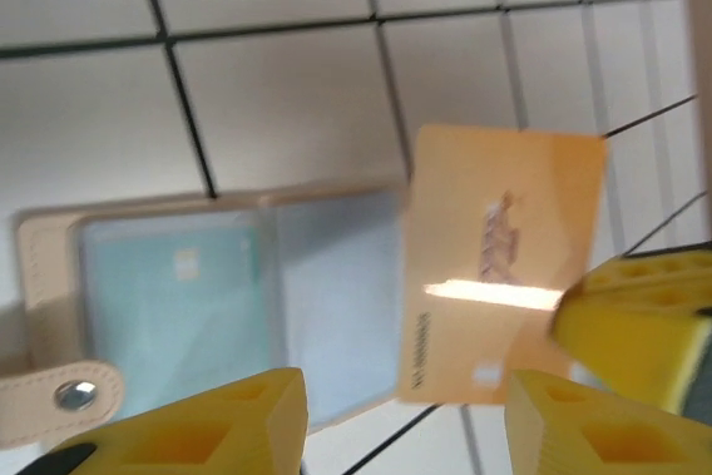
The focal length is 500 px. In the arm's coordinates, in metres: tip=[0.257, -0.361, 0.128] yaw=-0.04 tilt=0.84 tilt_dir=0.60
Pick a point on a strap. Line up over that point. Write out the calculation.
Strap: pixel (31, 415)
Where the gripper would land: (198, 307)
Gap right in the picture ≈ -0.049 m
Gap up in the picture ≈ -0.024 m
Picture right, in the arm's axes = (cos(yaw), sin(yaw)) = (cos(-0.04), sin(-0.04)) = (0.999, -0.040)
Picture up, in the arm's axes = (-sin(yaw), cos(yaw)) = (0.040, 0.999)
Move = gap right * picture right + gap up * picture up = -0.049 * (0.999, -0.040) + (-0.024) * (0.040, 0.999) = (-0.050, -0.022) m
Target = tip + move = (0.257, -0.361) + (-0.050, -0.022) = (0.207, -0.383) m
Length of the move = sqrt((-0.050)^2 + (-0.022)^2) = 0.055 m
Lined up already (within 0.02 m)? 0.055 >= 0.02, so no
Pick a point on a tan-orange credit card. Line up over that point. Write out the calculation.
Tan-orange credit card: pixel (503, 201)
Where the gripper would land: (198, 307)
Gap right in the picture ≈ 0.050 m
Gap up in the picture ≈ 0.036 m
Picture right, in the arm's axes = (cos(yaw), sin(yaw)) = (cos(-0.04), sin(-0.04)) = (0.999, -0.040)
Picture up, in the arm's axes = (-sin(yaw), cos(yaw)) = (0.040, 0.999)
Move = gap right * picture right + gap up * picture up = 0.050 * (0.999, -0.040) + 0.036 * (0.040, 0.999) = (0.051, 0.034) m
Target = tip + move = (0.257, -0.361) + (0.051, 0.034) = (0.308, -0.327) m
Length of the move = sqrt(0.051^2 + 0.034^2) = 0.061 m
Lined up already (within 0.02 m)? 0.061 >= 0.02, so no
